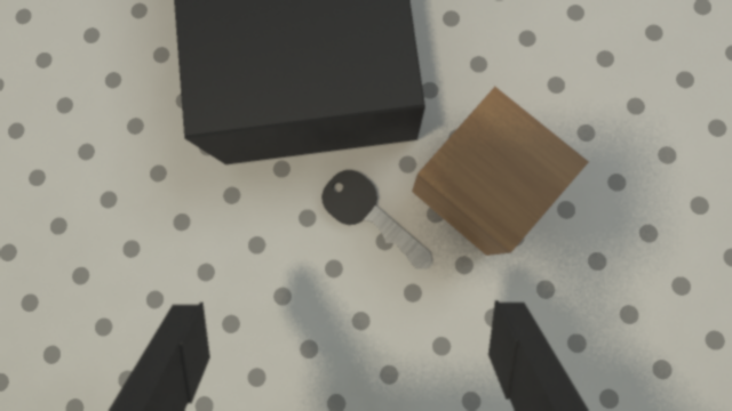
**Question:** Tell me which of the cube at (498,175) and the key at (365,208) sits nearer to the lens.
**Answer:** The cube

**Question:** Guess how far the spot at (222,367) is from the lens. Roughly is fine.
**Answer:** 19 centimetres

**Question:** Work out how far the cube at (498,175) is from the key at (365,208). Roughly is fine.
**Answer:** 5 centimetres

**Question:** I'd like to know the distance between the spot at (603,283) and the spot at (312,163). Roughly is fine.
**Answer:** 12 centimetres

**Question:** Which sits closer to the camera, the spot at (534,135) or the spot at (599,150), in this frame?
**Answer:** The spot at (534,135)

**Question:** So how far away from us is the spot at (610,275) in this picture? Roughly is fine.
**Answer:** 18 centimetres

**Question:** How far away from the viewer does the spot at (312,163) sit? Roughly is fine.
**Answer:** 19 centimetres

